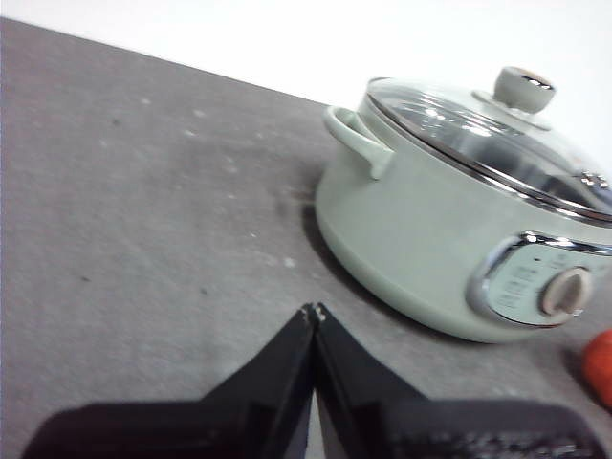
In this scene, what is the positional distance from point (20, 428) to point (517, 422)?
0.730ft

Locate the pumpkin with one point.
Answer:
[601, 366]

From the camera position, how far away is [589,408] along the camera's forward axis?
1.144 ft

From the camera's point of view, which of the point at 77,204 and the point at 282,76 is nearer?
the point at 77,204

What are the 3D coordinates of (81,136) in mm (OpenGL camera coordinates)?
(-219, 89, -414)

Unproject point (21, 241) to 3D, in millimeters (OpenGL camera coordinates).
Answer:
(-189, -7, -284)

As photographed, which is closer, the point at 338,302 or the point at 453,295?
the point at 453,295

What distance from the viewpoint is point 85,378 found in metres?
0.226

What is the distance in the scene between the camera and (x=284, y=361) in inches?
3.69

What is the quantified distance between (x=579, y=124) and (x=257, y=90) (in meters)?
0.807

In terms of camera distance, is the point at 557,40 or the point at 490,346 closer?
the point at 490,346

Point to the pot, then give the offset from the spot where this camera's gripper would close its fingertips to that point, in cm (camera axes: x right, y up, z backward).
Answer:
[429, 238], offset (8.2, 2.1, -17.1)

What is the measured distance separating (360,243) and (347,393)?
10.27 inches

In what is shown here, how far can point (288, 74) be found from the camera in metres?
0.783

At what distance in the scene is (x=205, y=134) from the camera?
516 millimetres

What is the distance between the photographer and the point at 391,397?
7.9 cm

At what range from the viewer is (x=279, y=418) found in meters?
0.078

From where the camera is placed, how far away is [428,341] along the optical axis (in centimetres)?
34.6

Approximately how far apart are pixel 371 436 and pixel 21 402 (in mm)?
213
